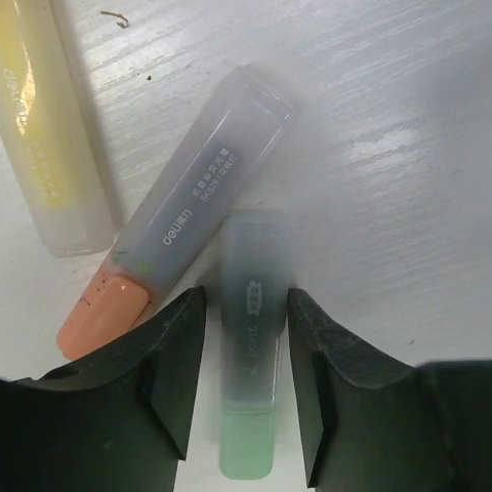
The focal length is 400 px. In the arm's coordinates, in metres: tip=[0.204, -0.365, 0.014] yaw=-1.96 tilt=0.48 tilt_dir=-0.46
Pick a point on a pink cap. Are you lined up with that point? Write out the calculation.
Pink cap: pixel (108, 310)
Spot straight below the gripper: (246, 295)
Gap right in the picture ≈ -0.047 m
Gap up in the picture ≈ 0.003 m
Picture right, in the arm's axes = (cos(yaw), sin(yaw)) = (cos(-1.96), sin(-1.96)) = (-0.379, -0.925)
Picture up, in the arm's axes = (-sin(yaw), cos(yaw)) = (0.925, -0.379)
Move = gap right * picture right + gap up * picture up = -0.047 * (-0.379, -0.925) + 0.003 * (0.925, -0.379) = (0.021, 0.042) m
Goal = tip + move = (0.204, -0.365) + (0.021, 0.042) = (0.225, -0.323) m
Length of the move = sqrt(0.021^2 + 0.042^2) = 0.047 m
Lined up (within 0.02 m)? 0.047 >= 0.02, so no
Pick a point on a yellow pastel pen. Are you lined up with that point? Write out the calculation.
Yellow pastel pen: pixel (9, 35)
Spot straight below the gripper: (246, 295)
Gap right in the picture ≈ -0.058 m
Gap up in the picture ≈ 0.085 m
Picture right, in the arm's axes = (cos(yaw), sin(yaw)) = (cos(-1.96), sin(-1.96)) = (-0.379, -0.925)
Picture up, in the arm's axes = (-sin(yaw), cos(yaw)) = (0.925, -0.379)
Move = gap right * picture right + gap up * picture up = -0.058 * (-0.379, -0.925) + 0.085 * (0.925, -0.379) = (0.101, 0.021) m
Goal = tip + move = (0.204, -0.365) + (0.101, 0.021) = (0.305, -0.344) m
Length of the move = sqrt(0.101^2 + 0.021^2) = 0.103 m
Lined up (within 0.02 m)? 0.103 >= 0.02, so no
